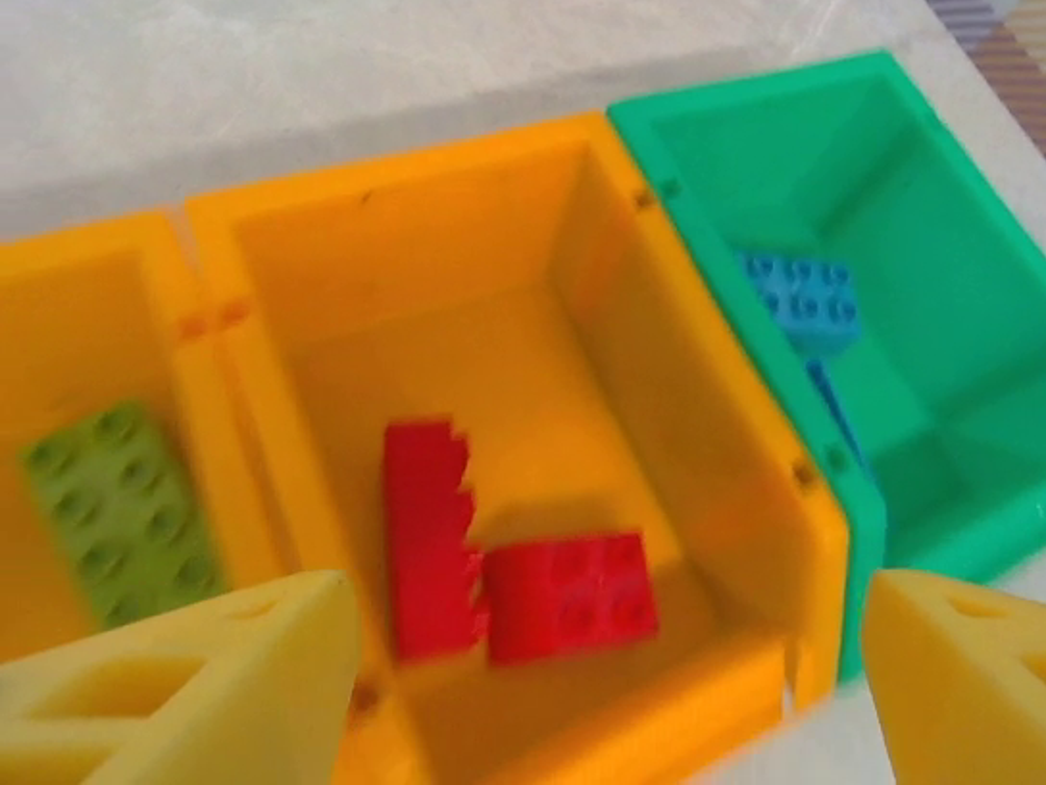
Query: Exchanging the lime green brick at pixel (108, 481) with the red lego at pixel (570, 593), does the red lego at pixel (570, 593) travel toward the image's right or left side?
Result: left
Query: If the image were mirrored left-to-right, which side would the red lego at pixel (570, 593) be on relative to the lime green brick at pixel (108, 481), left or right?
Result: left
